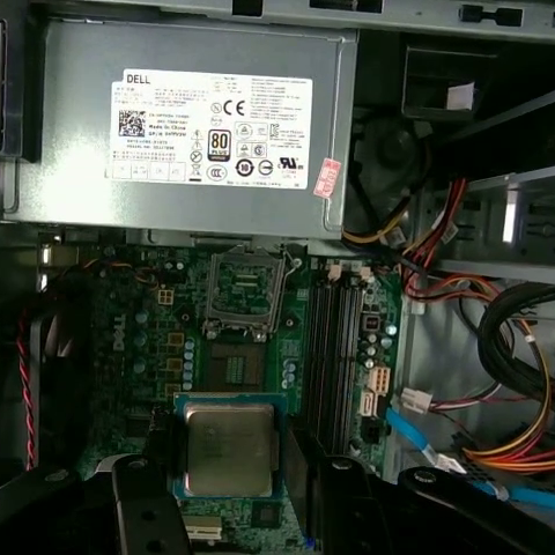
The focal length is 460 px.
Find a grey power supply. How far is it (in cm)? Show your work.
Location: (190, 128)
Edges: (44, 116), (348, 137)
Apparent size = √((348 − 44)² + (137 − 116)²) = 305 px
Physical size ≈ 11.8 cm
Distance from the camera = focal length × physical size / apparent size = 460 × 11.8 / 305 = 17.8 cm
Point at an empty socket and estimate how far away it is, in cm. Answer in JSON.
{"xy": [237, 368], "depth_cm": 33.1}
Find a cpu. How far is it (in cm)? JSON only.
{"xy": [230, 444], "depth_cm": 15.6}
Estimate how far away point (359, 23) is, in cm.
16.8
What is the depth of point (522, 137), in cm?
24.1
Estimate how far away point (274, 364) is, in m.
0.333
